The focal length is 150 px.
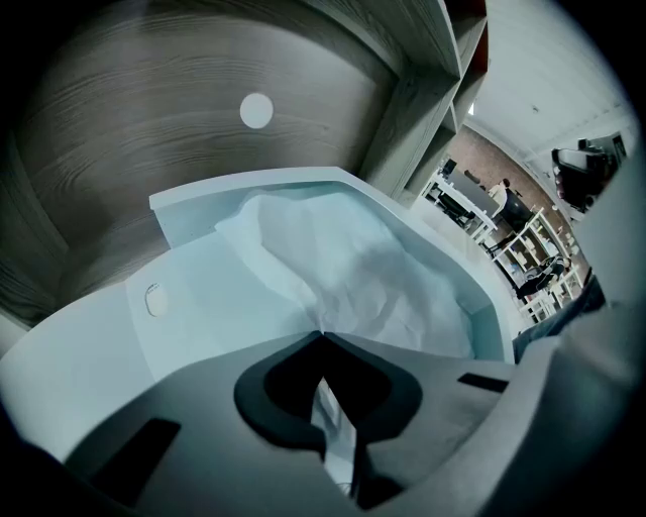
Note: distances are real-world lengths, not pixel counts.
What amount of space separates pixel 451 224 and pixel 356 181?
49.5 cm

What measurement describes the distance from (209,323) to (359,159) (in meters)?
0.45

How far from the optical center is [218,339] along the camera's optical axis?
0.328 ft

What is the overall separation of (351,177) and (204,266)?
0.693 feet

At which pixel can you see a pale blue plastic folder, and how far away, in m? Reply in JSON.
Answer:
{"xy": [202, 302], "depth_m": 0.109}

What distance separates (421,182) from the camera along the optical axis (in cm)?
47.6

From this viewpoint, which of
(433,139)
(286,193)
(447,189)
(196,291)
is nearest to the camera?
(196,291)

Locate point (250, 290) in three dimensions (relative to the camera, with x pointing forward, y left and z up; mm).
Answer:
(122, 61, -27)

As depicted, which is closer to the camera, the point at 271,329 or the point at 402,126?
the point at 271,329

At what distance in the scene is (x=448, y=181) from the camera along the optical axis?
1632 mm

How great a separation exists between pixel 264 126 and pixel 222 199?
0.526 feet

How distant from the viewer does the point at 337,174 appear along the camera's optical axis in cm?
18.8

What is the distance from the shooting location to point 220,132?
5.47 inches

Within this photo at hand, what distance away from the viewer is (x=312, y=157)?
10.52 inches

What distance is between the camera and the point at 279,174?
139mm

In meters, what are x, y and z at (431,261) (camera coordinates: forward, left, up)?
(0.154, -0.126, -0.002)

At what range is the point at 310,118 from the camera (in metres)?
0.20

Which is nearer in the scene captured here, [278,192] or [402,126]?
[278,192]
